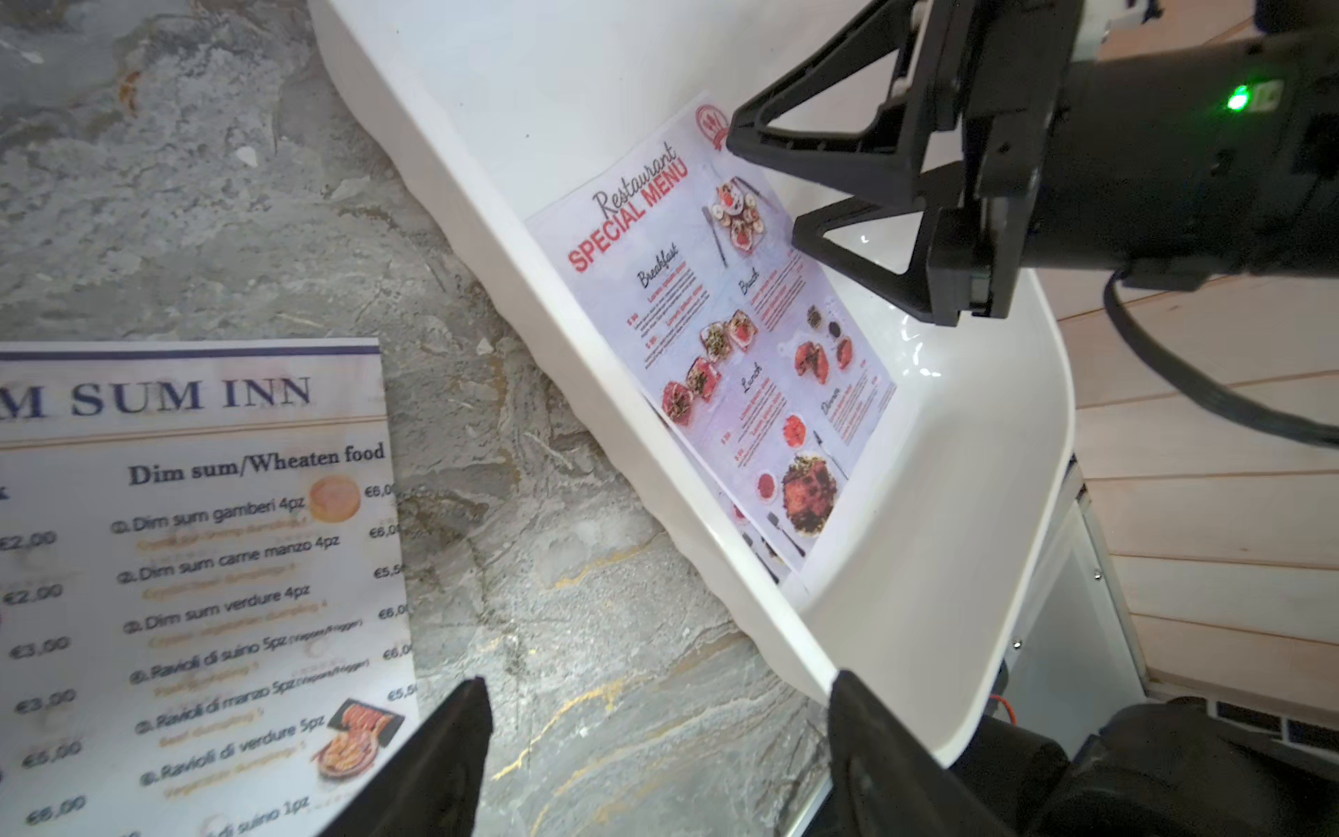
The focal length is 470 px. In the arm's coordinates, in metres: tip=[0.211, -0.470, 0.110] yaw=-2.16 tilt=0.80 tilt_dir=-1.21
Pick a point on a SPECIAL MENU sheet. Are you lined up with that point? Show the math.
SPECIAL MENU sheet: pixel (722, 315)
Spot straight below the gripper: (528, 608)
Gap right in the picture ≈ 0.088 m
Gap up in the picture ≈ 0.120 m
Picture right, in the arm's axes = (cos(yaw), sin(yaw)) = (cos(-2.16), sin(-2.16)) = (-0.556, -0.831)
Picture up, in the arm's axes = (-sin(yaw), cos(yaw)) = (0.831, -0.556)
Move = gap right × picture right + gap up × picture up = 0.088 × (-0.556, -0.831) + 0.120 × (0.831, -0.556) = (0.051, -0.140) m
New position = tip + move = (0.211, -0.470) + (0.051, -0.140) = (0.262, -0.610) m
Distance to move = √(0.051² + (-0.140)²) = 0.149 m
Lined up (within 0.02 m)? 0.149 ≥ 0.02, so no
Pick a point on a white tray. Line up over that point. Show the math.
White tray: pixel (504, 94)
Spot straight below the gripper: (528, 608)
Gap right in the picture ≈ -0.020 m
Gap up in the picture ≈ 0.184 m
Picture right, in the arm's axes = (cos(yaw), sin(yaw)) = (cos(-2.16), sin(-2.16)) = (-0.556, -0.831)
Picture up, in the arm's axes = (-sin(yaw), cos(yaw)) = (0.831, -0.556)
Move = gap right × picture right + gap up × picture up = -0.020 × (-0.556, -0.831) + 0.184 × (0.831, -0.556) = (0.164, -0.086) m
New position = tip + move = (0.211, -0.470) + (0.164, -0.086) = (0.375, -0.556) m
Distance to move = √(0.164² + (-0.086)²) = 0.185 m
Already lined up (within 0.02 m)? 0.185 ≥ 0.02, so no
